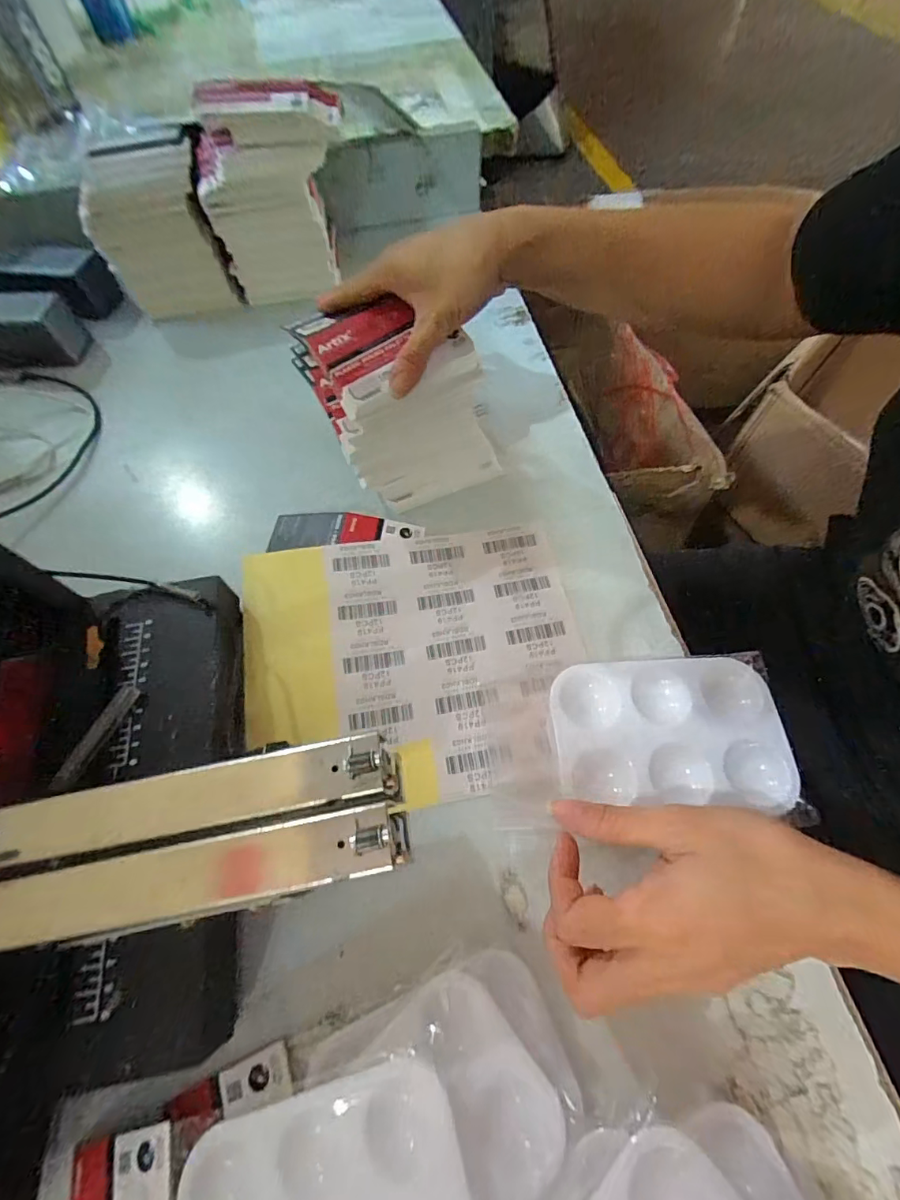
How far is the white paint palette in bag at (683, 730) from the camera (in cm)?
26.5
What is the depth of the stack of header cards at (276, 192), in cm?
50.7
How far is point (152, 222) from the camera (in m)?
0.47
